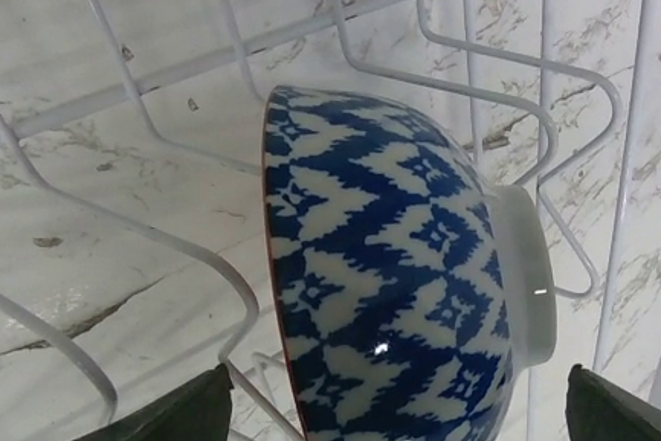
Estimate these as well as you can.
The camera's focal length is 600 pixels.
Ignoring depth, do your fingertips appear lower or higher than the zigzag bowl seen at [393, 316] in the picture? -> Lower.
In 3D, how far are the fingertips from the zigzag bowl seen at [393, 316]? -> 4.3 cm.
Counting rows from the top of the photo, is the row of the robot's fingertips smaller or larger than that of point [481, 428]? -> Smaller.
